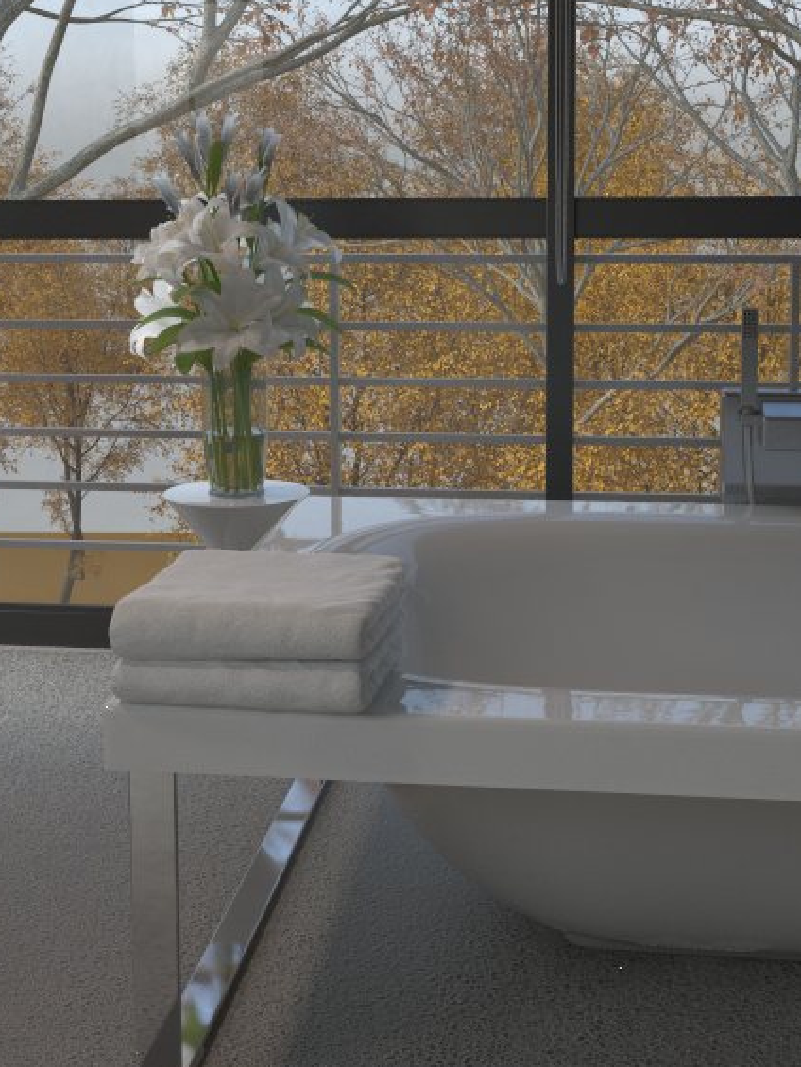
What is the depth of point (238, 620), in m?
2.053
